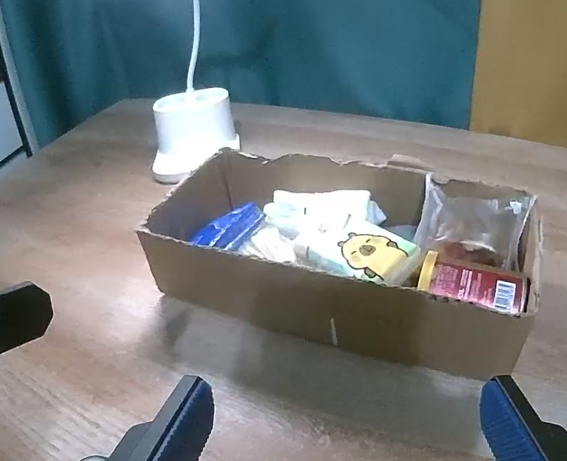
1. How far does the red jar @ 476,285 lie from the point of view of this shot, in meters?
0.218 m.
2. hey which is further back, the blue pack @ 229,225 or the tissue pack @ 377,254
The blue pack.
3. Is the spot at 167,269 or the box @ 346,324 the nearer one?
The box @ 346,324.
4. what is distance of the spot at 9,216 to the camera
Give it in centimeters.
47.0 cm.
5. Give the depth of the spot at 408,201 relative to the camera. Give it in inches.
12.3 in.
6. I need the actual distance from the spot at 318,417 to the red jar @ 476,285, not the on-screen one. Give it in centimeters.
11.6 cm.
